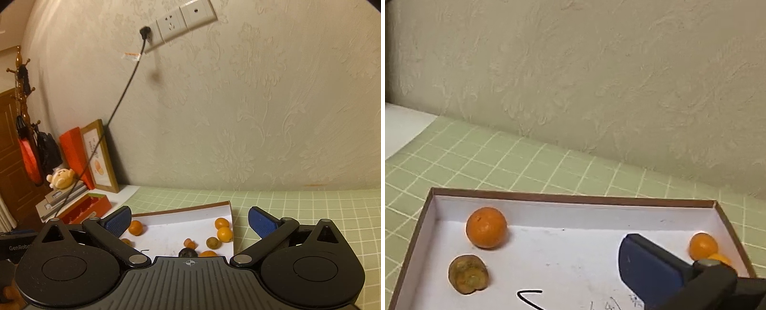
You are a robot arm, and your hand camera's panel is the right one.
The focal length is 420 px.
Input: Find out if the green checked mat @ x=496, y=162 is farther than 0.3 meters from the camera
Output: yes
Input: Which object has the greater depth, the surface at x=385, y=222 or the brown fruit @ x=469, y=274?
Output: The more distant is the surface at x=385, y=222.
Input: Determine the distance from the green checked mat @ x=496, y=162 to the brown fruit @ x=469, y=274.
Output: roughly 0.227 meters
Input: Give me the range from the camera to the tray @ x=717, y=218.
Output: Depth: 0.466 meters.
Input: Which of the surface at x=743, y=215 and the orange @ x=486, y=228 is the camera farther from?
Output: The surface at x=743, y=215 is the more distant one.
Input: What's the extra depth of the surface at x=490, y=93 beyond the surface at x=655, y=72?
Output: Roughly 0.089 meters farther from the camera.
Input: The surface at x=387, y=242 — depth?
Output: The depth is 0.412 meters.
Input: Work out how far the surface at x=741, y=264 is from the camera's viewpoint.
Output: I'd say 0.401 meters.
